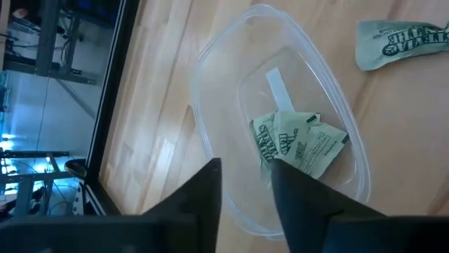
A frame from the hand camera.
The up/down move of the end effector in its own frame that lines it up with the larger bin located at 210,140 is 4 cm down.
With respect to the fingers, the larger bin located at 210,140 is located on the left.
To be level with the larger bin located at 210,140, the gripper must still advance 12 cm.
